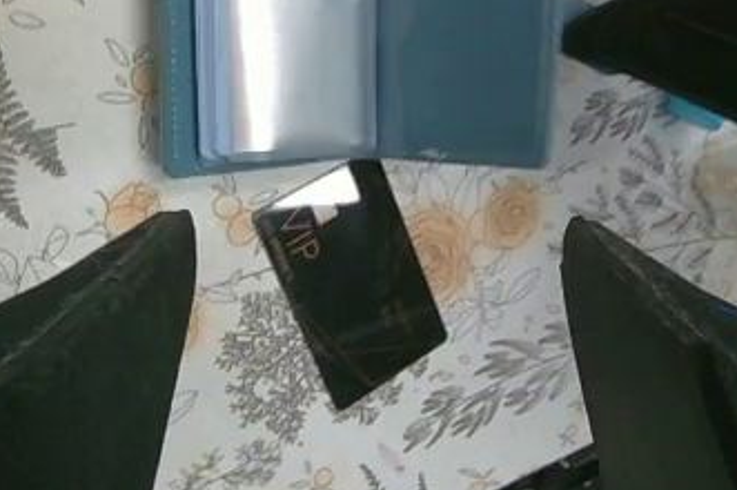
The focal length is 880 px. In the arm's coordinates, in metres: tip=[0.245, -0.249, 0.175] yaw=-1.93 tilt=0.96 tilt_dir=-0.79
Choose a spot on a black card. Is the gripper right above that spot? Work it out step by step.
Black card: at (337, 239)
Where the gripper would land: (135, 168)
Gap right in the image ~ 0.074 m
Gap up in the image ~ -0.029 m
Image right, in the arm's axes = (cos(yaw), sin(yaw)) = (cos(-1.93), sin(-1.93)) = (-0.352, -0.936)
Image up, in the arm's axes = (-sin(yaw), cos(yaw)) = (0.936, -0.352)
Move = gap right * image right + gap up * image up = 0.074 * (-0.352, -0.936) + (-0.029) * (0.936, -0.352) = (-0.053, -0.059) m
Goal = tip + move = (0.245, -0.249) + (-0.053, -0.059) = (0.192, -0.308) m
Length of the move = sqrt((-0.053)**2 + (-0.059)**2) = 0.079 m
Lined up (within 0.02 m)? 0.079 >= 0.02, so no
